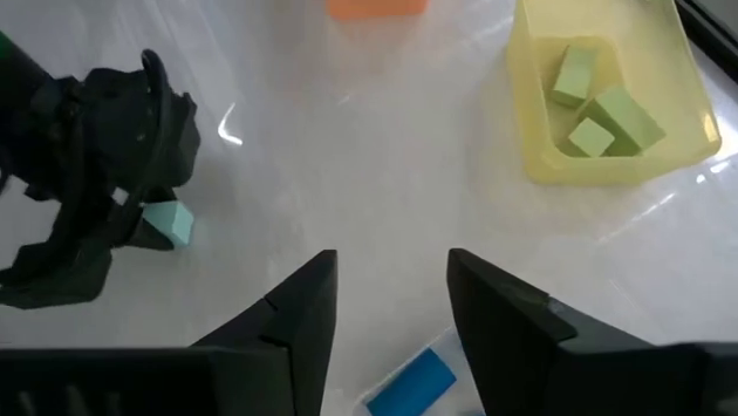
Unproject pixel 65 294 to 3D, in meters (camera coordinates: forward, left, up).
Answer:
(0.206, 0.167, -0.048)

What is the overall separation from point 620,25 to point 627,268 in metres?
0.239

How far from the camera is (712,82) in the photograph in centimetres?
37.3

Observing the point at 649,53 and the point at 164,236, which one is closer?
the point at 164,236

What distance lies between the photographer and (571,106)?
36.2cm

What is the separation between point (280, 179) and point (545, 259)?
241mm

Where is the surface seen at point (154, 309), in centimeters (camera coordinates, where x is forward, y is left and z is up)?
(31.5, 17.9, -8.5)

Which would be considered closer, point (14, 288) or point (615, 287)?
point (14, 288)

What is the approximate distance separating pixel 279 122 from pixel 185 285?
171 millimetres

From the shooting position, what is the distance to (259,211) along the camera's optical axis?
34.1cm

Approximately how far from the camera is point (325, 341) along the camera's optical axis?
8.6cm

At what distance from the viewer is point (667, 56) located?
32.7cm

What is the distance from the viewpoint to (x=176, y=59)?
403 millimetres

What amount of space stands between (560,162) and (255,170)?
0.260 m

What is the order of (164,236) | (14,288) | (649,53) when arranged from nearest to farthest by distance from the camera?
(14,288) → (164,236) → (649,53)

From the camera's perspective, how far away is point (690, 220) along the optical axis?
1.076 ft

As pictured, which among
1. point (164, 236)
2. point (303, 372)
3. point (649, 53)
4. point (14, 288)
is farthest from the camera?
point (649, 53)

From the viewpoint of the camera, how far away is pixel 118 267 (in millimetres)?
328

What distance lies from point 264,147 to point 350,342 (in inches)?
7.68

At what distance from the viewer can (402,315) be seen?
0.308 metres

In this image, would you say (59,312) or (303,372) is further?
(59,312)

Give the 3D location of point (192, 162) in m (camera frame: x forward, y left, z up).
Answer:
(0.252, 0.117, 0.030)

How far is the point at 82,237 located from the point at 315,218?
16.9 centimetres
